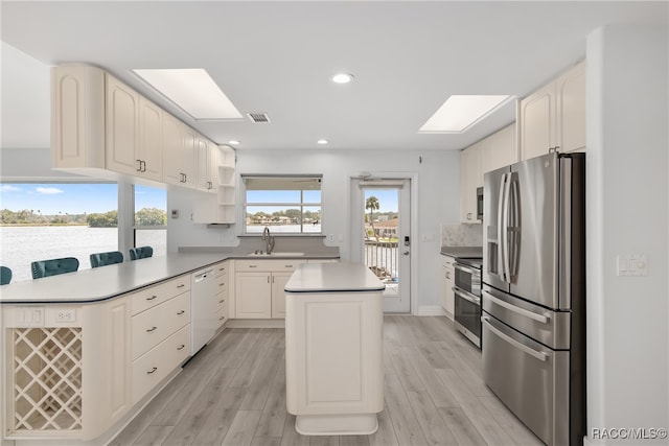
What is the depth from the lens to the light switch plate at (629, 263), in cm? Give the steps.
Edge pixels: (615, 265), (647, 265)
Physical size across the view: about 17.7 cm
Size in the image = 647 - 615 = 32 px
Focal length: about 350 px
Distance from the camera = focal length * physical size / size in the image = 350 * 17.7 / 32 = 193.6 cm
